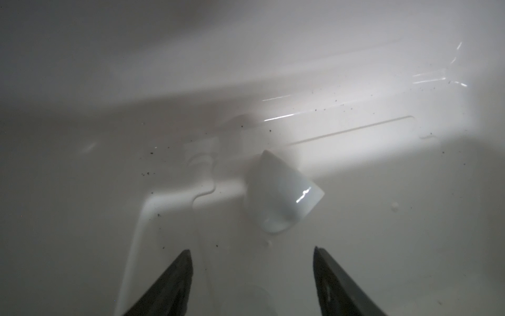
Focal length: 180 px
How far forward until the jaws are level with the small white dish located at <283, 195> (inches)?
around 2.0 inches
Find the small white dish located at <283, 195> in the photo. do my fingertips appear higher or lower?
lower
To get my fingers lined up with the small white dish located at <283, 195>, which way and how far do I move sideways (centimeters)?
right 2.5 centimeters
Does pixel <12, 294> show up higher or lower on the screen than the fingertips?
lower
